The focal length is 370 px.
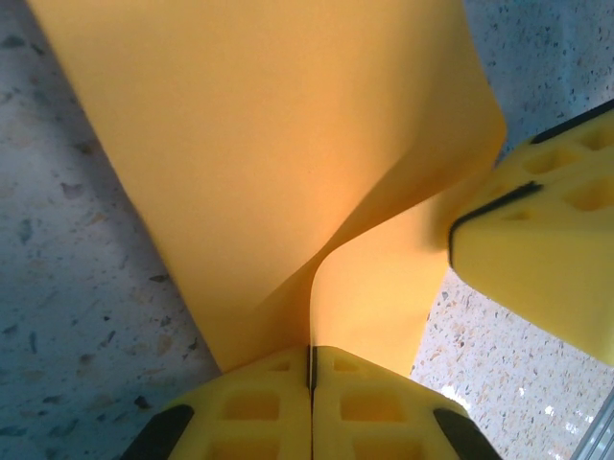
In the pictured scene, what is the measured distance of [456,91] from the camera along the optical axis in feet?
0.34

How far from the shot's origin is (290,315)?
8.8 cm

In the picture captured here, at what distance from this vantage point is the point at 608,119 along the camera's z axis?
0.09m

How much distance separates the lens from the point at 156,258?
0.07 m

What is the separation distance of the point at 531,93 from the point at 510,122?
0.01 m

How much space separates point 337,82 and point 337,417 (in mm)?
67

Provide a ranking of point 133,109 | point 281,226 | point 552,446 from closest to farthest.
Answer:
point 133,109 < point 281,226 < point 552,446

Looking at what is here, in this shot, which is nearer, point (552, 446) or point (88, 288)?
point (88, 288)

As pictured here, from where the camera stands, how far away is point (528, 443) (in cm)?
19.1

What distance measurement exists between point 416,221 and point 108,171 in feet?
0.25

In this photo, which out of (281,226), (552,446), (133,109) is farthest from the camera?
(552,446)

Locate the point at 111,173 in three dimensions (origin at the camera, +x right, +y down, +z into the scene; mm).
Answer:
(-33, -9, 63)

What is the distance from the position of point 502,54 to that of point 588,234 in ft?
0.25

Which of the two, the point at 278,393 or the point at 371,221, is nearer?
the point at 278,393

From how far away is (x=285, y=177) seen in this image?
3.14 inches

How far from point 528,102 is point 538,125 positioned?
0.01 m

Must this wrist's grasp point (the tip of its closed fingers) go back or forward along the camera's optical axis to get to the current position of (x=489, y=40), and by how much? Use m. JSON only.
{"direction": "forward", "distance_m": 0.018}

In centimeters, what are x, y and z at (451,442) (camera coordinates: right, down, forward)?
(2.1, 3.1, 5.4)

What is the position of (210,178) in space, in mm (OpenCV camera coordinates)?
(-18, -10, 71)

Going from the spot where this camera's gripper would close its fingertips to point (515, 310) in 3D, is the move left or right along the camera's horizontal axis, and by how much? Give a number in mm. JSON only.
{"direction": "right", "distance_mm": 47}

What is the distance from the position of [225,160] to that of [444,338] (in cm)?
9.9

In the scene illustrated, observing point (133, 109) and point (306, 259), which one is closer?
point (133, 109)

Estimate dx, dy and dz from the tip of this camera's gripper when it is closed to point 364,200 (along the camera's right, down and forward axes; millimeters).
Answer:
(13, -41, 0)

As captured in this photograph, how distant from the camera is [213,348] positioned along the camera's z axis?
0.08 m

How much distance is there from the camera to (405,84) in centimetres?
9.3

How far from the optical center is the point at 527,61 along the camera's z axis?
4.92 inches

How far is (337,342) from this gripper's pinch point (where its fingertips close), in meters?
0.009
